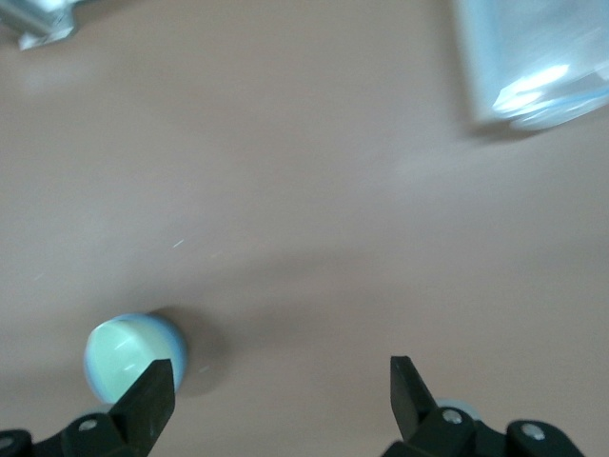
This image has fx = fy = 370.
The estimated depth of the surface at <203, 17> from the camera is 19.6 in.
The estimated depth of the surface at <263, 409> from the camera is 20.8 in.
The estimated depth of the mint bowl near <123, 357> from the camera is 17.9 in.
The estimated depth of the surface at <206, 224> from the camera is 20.5 in.
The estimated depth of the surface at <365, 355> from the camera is 19.7 in.
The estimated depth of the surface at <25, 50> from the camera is 21.4 in.
